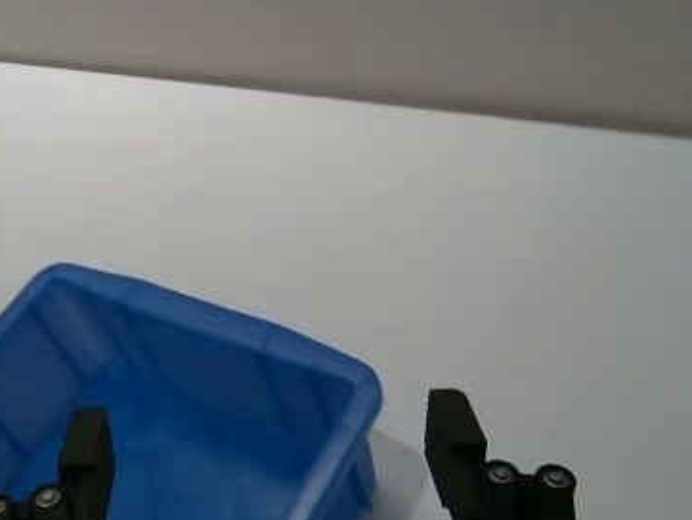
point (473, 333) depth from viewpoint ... 39 cm
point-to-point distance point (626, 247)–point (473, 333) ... 9 cm
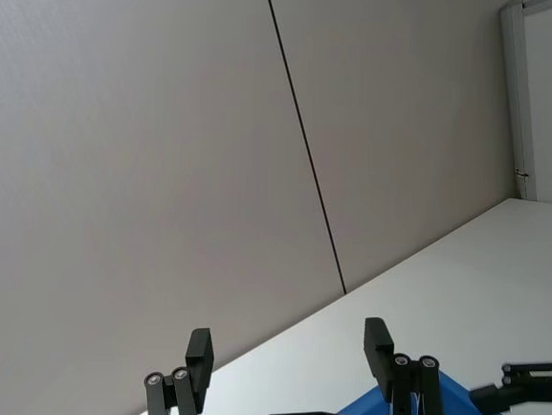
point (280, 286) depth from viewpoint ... 55 cm
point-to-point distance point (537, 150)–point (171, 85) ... 64 cm
